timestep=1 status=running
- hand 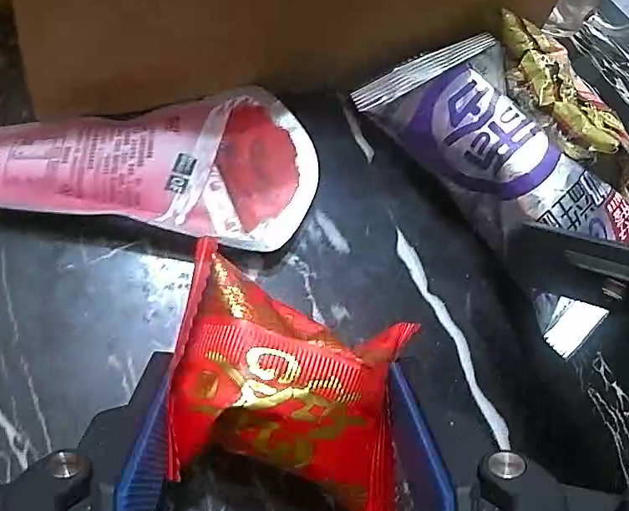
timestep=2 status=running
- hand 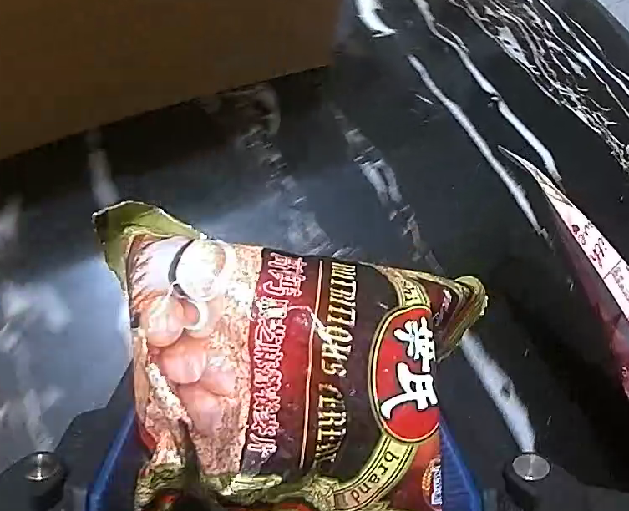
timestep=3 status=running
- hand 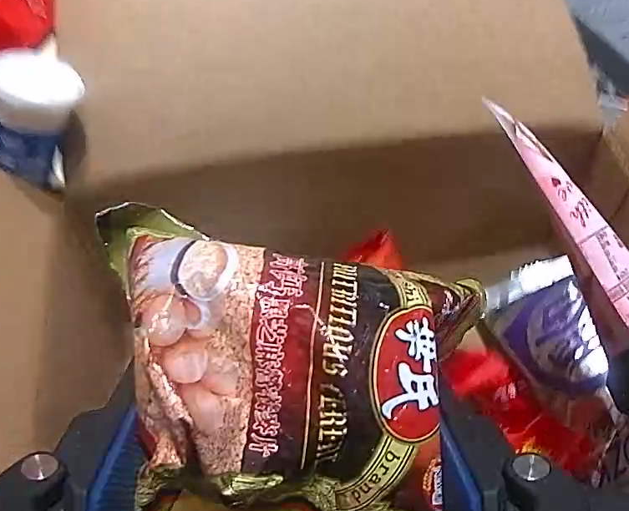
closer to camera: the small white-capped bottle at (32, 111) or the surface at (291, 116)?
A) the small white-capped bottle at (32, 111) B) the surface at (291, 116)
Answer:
A
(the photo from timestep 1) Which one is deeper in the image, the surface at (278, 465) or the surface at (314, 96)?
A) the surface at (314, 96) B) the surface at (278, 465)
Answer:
A
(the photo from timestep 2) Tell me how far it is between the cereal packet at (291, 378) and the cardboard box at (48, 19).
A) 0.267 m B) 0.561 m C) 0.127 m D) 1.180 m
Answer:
C
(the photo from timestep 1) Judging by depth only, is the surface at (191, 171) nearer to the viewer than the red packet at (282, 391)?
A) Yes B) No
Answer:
B
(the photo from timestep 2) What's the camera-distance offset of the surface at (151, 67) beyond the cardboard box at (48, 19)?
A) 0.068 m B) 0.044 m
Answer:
B
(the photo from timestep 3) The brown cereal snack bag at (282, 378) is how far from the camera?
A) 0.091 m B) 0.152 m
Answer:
A
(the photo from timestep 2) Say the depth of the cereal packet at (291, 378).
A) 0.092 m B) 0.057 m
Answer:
A
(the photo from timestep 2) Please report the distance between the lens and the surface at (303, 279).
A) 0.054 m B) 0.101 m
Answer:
B
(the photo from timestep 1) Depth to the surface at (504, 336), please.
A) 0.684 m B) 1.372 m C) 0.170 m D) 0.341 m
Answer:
C
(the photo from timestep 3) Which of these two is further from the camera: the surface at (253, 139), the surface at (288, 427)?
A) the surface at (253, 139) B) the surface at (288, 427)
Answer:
A
